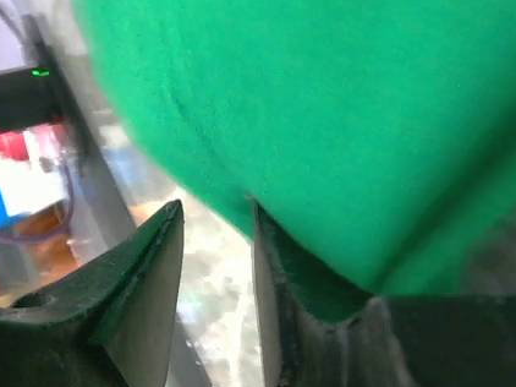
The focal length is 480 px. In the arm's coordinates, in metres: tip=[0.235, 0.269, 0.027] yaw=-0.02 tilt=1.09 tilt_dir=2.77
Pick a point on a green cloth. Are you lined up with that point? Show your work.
Green cloth: pixel (367, 48)
Spot straight below the gripper: (229, 209)
Gap right in the image ~ 0.036 m
Gap up in the image ~ 0.062 m
Image right, in the arm's axes = (cos(yaw), sin(yaw)) = (cos(-0.02), sin(-0.02)) = (1.000, -0.020)
Image up, in the arm's axes = (-sin(yaw), cos(yaw)) = (0.020, 1.000)
Move = gap right * image right + gap up * image up = 0.036 * (1.000, -0.020) + 0.062 * (0.020, 1.000) = (0.037, 0.061) m
New position = tip + move = (0.235, 0.269) + (0.037, 0.061) = (0.272, 0.330) m
Distance to move = sqrt(0.037**2 + 0.061**2) = 0.071 m
Lined up (within 0.02 m)? 0.071 >= 0.02, so no
